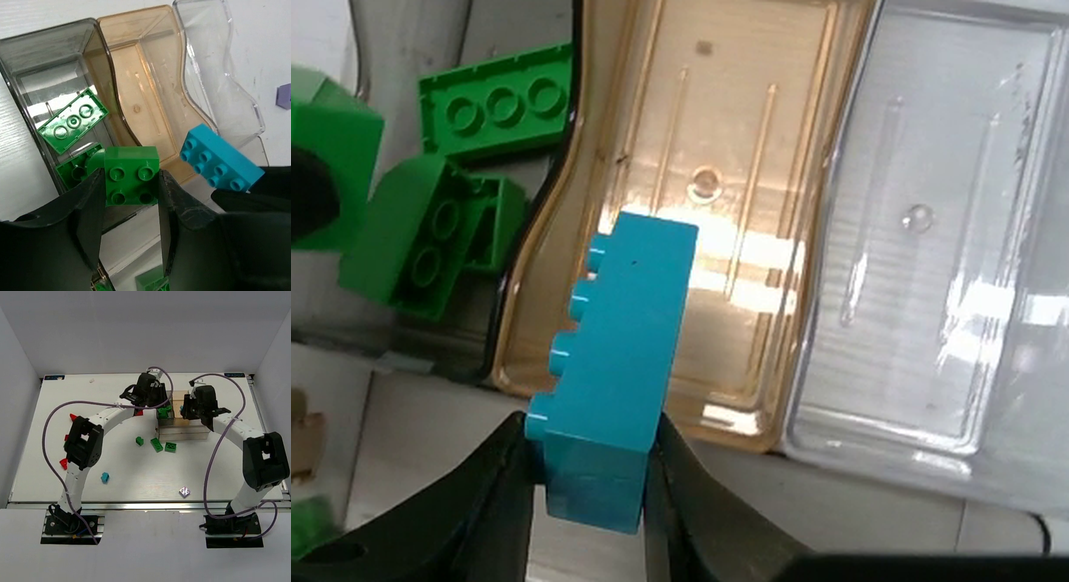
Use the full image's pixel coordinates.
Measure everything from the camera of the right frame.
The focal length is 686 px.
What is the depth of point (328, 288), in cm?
21.9
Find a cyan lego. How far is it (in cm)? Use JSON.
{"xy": [611, 361], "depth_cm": 12.8}
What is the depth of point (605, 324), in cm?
13.4
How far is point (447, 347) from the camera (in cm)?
25.4
